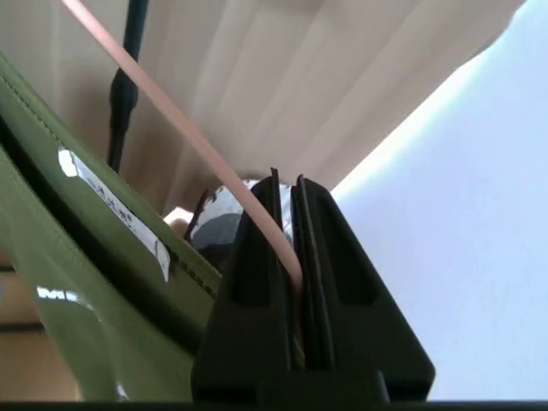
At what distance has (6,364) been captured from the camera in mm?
879

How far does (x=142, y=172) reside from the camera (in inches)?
40.73

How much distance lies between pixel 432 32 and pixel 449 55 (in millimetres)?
93

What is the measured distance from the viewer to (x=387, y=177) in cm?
108.0

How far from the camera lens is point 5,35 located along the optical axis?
1.873 feet

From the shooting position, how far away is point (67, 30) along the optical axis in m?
0.588

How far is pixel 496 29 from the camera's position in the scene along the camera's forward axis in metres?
0.807

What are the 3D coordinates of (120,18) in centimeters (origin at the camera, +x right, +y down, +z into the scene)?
(-25.4, -30.9, 60.5)

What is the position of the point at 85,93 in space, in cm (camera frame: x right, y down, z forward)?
(-36.8, -21.9, 71.1)

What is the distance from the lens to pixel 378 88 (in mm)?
920

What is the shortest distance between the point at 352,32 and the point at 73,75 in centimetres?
55.5

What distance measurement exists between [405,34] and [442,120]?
0.253m

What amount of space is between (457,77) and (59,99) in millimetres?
885

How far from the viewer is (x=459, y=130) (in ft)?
2.972

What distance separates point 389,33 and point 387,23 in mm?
25

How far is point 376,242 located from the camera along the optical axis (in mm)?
1115

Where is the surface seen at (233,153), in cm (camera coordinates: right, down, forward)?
(-11.7, -14.8, 107.4)
